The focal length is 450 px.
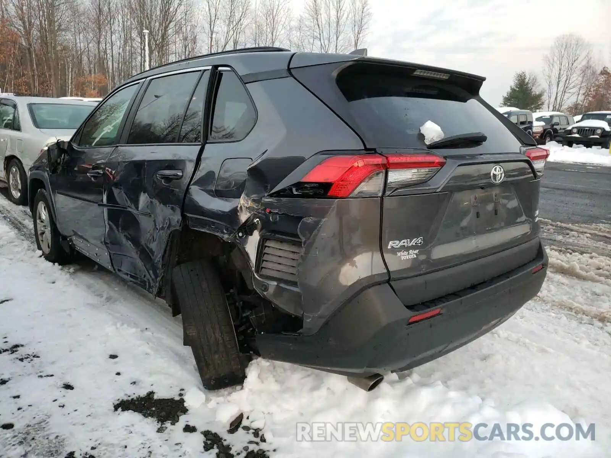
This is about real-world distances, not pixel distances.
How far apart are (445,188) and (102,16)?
49161mm

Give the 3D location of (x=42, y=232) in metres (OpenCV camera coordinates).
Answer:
(-2.81, 0.03, 4.76)

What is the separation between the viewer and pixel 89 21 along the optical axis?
43.2 meters

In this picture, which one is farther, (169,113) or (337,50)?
(337,50)

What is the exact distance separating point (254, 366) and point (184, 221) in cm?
97

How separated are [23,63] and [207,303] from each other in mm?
47282

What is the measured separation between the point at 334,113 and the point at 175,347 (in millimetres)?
1990

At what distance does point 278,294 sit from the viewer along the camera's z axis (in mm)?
2000

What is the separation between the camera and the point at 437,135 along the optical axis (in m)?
2.04

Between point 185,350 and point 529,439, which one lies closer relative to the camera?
point 529,439

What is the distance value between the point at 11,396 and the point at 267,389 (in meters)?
1.43

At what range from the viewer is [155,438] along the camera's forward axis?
2.22 m

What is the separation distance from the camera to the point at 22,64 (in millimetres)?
40188

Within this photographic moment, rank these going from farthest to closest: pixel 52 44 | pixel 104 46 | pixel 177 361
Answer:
pixel 104 46
pixel 52 44
pixel 177 361

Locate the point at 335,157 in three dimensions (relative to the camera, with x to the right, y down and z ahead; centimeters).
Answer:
(12, -30, 184)

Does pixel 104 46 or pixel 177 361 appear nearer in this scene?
pixel 177 361

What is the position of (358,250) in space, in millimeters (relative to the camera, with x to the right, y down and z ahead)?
(215, 90, 1833)

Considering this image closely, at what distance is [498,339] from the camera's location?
313cm

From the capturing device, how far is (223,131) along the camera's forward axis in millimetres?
2449

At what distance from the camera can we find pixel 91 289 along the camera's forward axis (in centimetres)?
404

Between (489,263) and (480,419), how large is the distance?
778 mm

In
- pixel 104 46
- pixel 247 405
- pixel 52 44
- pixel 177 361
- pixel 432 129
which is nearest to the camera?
pixel 432 129

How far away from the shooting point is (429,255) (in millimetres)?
1979
